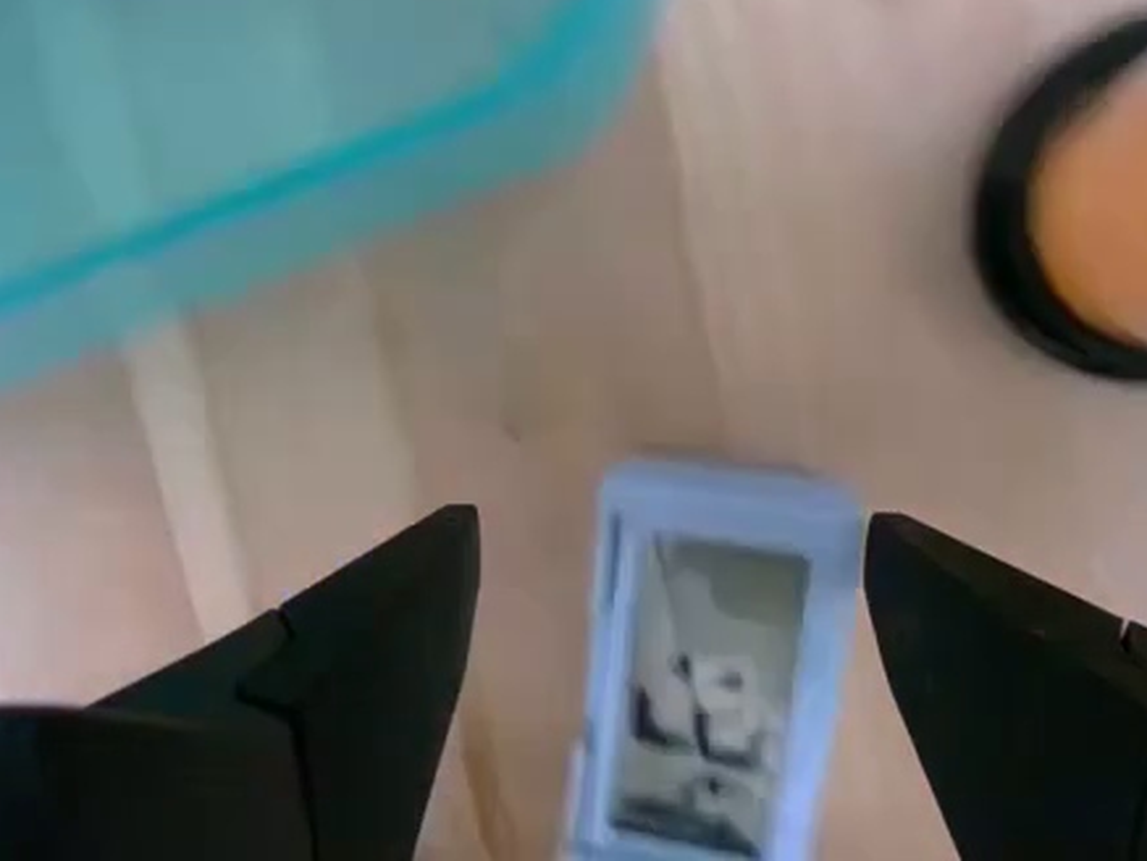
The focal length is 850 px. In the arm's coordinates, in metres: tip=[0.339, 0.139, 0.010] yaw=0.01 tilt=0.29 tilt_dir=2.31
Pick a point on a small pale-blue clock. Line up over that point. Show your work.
Small pale-blue clock: at (694, 660)
Where the gripper would land: (676, 523)
Offset right in the image ≈ 0.003 m
Offset up in the image ≈ -0.020 m
Image right, in the arm's axes = (cos(yaw), sin(yaw)) = (cos(0.01), sin(0.01)) = (1.000, 0.010)
Image up, in the arm's axes = (-sin(yaw), cos(yaw)) = (-0.010, 1.000)
Move = offset right * image right + offset up * image up = 0.003 * (1.000, 0.010) + (-0.020) * (-0.010, 1.000) = (0.003, -0.020) m
Target = tip + move = (0.339, 0.139) + (0.003, -0.020) = (0.342, 0.119) m
Distance to move = sqrt(0.003^2 + (-0.020)^2) = 0.02022 m
Already lined up (within 0.02 m)? 0.02022 >= 0.02, so no
